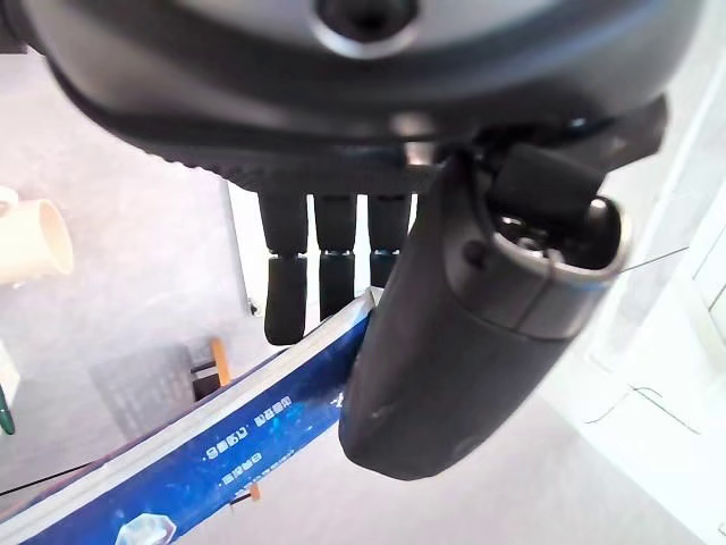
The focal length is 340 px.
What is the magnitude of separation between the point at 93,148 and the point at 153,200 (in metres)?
0.073

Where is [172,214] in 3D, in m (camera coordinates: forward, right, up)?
(0.420, -0.238, 0.085)

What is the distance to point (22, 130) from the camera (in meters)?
0.319

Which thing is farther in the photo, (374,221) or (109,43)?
(374,221)

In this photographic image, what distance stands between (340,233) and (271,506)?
3.006 feet

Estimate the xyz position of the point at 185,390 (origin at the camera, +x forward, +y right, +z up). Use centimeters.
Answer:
(56.3, -29.9, -17.6)

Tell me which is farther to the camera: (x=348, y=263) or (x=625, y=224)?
(x=348, y=263)

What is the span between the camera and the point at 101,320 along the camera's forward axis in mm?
444

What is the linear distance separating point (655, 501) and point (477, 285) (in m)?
1.678

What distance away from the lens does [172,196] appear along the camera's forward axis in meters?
0.410

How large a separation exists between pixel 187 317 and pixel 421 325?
0.516m

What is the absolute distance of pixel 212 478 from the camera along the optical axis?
0.110 meters

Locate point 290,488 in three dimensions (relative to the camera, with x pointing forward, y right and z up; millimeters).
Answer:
(826, -182, -497)

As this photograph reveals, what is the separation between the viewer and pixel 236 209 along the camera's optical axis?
1.489ft

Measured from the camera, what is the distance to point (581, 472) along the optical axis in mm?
1183

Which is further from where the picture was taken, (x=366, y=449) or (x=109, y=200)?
(x=109, y=200)

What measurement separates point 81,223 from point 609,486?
1.624m

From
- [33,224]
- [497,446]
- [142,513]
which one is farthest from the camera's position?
[497,446]

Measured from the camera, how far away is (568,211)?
52 millimetres

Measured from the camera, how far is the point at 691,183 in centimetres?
106.1

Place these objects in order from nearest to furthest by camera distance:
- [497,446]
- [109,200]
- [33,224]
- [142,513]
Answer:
[142,513] → [33,224] → [109,200] → [497,446]

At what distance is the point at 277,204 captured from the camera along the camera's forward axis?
12.5 centimetres

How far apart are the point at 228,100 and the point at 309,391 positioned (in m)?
0.094
